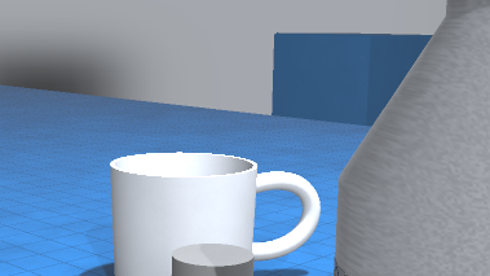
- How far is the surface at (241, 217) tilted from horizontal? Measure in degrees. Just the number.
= 88
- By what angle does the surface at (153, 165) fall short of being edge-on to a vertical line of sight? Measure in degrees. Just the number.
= 2
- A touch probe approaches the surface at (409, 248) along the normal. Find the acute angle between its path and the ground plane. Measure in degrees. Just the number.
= 0
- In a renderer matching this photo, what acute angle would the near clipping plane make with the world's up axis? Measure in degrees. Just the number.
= 8
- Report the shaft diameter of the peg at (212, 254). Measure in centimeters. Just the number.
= 3.2
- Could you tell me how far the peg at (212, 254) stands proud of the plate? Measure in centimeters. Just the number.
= 3.5
